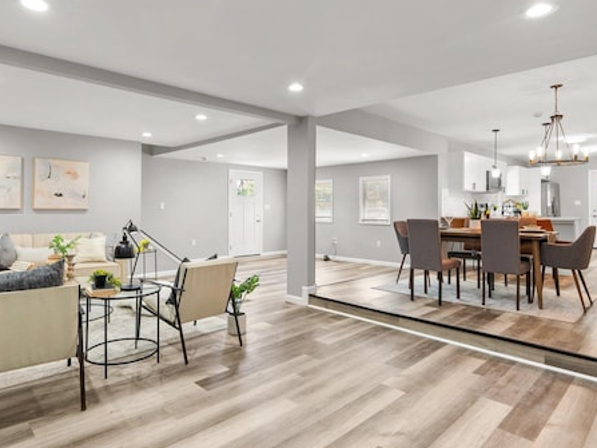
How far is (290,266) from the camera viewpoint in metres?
5.21

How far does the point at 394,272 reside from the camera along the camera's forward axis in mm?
7349

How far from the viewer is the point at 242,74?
135 inches

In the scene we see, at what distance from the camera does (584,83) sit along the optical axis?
432 centimetres

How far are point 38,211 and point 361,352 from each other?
197 inches

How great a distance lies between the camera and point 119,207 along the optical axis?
21.6ft

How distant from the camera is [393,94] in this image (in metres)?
4.01

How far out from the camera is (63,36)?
265 cm

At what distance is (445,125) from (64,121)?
222 inches

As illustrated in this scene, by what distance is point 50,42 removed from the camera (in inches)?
108

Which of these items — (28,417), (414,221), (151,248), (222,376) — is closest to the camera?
(28,417)

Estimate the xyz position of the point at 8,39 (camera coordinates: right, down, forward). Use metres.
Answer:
(-2.00, -1.27, 2.67)

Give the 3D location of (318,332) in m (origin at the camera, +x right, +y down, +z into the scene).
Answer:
(0.19, 1.04, 3.97)

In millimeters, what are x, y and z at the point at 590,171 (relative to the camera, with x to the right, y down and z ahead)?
(7740, -1398, 10657)

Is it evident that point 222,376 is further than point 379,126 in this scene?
No

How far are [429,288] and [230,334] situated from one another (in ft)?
9.75

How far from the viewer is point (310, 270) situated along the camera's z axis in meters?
5.05

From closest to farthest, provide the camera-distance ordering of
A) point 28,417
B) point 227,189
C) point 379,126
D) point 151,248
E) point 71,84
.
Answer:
point 28,417, point 71,84, point 379,126, point 151,248, point 227,189

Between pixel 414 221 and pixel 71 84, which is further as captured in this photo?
pixel 414 221

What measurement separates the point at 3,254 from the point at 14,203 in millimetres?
807

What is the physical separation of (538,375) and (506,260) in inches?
62.4

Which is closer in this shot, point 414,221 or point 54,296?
point 54,296

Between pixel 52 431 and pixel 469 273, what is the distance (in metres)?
6.30
